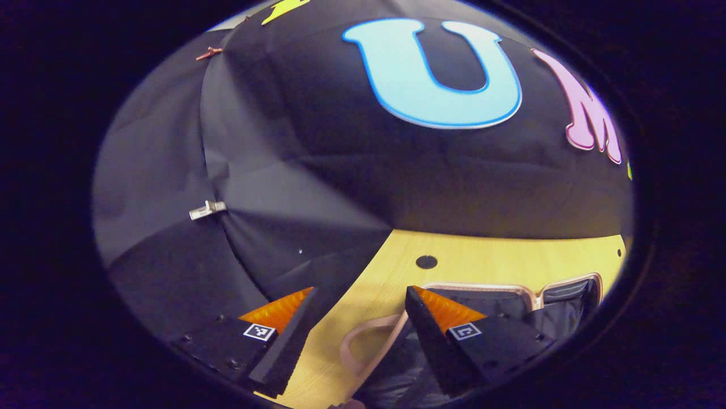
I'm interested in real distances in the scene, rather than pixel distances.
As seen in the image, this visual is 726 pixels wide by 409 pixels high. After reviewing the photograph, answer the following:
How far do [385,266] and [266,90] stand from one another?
58.4 centimetres

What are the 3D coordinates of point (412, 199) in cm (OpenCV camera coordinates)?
(12.0, -2.3, 42.3)

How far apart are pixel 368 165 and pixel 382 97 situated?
0.561 feet

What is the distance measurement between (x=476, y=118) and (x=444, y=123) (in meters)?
0.06

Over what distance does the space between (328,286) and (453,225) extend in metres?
0.44

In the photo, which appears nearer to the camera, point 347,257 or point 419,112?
point 419,112

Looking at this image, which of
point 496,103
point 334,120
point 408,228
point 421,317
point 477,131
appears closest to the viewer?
point 421,317

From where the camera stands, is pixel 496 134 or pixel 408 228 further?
pixel 408 228

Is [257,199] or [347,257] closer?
[257,199]

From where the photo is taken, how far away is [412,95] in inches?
9.40

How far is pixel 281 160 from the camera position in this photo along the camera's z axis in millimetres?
434

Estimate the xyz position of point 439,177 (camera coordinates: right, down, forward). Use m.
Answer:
(0.159, -0.070, 0.347)

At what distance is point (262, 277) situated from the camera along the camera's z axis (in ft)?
1.46

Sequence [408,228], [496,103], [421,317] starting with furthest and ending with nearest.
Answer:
[408,228] > [496,103] > [421,317]

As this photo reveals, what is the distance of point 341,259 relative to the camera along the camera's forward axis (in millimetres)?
567

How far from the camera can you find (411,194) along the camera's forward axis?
1.355 ft

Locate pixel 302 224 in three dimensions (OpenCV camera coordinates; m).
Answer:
(-0.168, 0.053, 0.488)

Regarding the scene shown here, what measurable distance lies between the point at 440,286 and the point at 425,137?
0.30m

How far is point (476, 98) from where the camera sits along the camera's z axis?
0.20 meters

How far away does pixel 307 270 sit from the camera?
0.52 meters

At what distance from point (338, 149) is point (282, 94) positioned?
214mm

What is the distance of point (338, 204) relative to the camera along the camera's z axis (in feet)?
1.62

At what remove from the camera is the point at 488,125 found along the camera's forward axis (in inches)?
8.77
